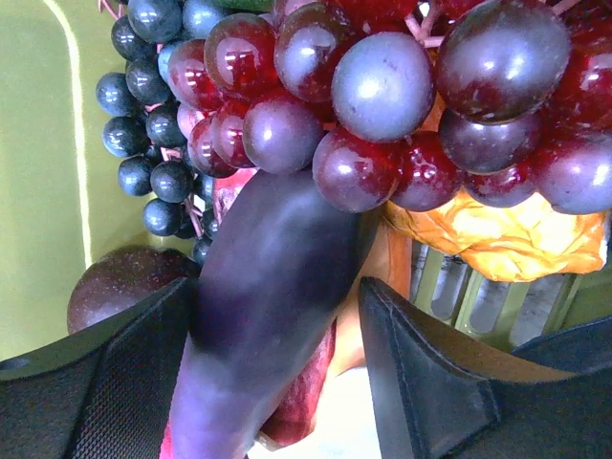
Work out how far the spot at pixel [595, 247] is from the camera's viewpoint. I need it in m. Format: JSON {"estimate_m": 0.117}
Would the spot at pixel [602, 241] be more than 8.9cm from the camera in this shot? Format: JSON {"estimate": true}
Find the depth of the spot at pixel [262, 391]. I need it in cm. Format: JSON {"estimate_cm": 13.0}
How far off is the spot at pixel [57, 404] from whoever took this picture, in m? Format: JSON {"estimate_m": 0.060}
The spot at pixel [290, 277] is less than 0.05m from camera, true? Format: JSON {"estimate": false}
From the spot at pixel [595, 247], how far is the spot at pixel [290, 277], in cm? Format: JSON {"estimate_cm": 8.6}
